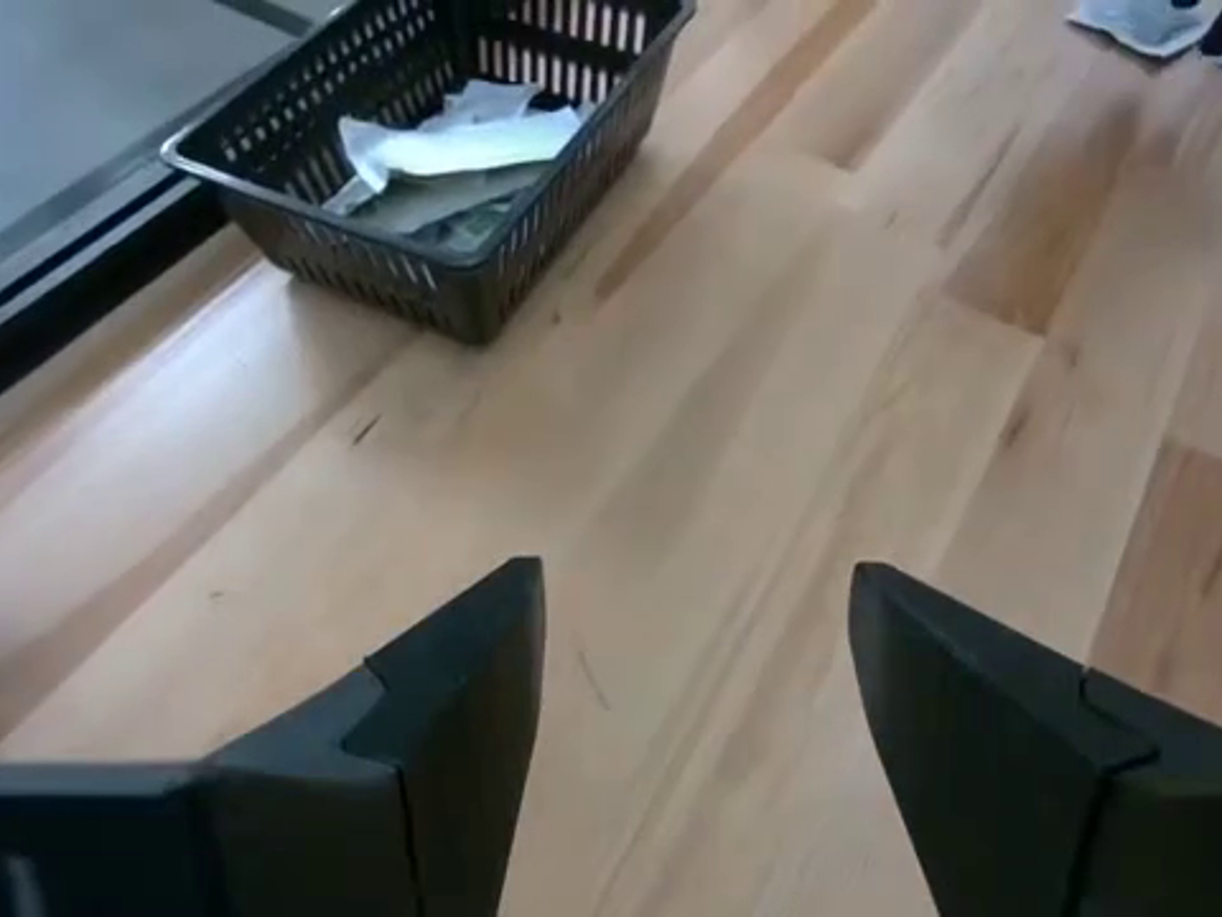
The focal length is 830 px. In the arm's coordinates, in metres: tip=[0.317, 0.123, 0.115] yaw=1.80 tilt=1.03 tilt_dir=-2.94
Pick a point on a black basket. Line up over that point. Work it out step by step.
Black basket: pixel (428, 156)
Going straight down, the gripper lands at: (666, 839)
Error right in the image ≈ -0.078 m
Error up in the image ≈ 0.200 m
Image right, in the arm's axes = (cos(yaw), sin(yaw)) = (cos(1.80), sin(1.80)) = (-0.227, 0.974)
Image up, in the arm's axes = (-sin(yaw), cos(yaw)) = (-0.974, -0.227)
Move = error right × image right + error up × image up = -0.078 × (-0.227, 0.974) + 0.200 × (-0.974, -0.227) = (-0.177, -0.121) m
Goal = tip + move = (0.317, 0.123) + (-0.177, -0.121) = (0.140, 0.002) m
Distance to move = √((-0.177)² + (-0.121)²) = 0.214 m
Already lined up (within 0.02 m)? 0.214 ≥ 0.02, so no
